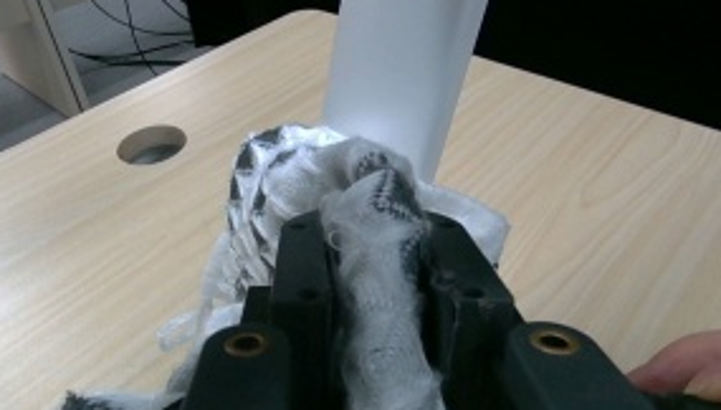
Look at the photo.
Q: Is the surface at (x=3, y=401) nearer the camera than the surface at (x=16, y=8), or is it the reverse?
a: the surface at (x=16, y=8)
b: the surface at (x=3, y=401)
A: b
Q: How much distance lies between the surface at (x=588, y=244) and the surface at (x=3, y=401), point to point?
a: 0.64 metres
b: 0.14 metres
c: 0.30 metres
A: c
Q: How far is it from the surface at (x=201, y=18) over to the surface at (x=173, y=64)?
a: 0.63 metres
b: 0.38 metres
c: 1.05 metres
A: b
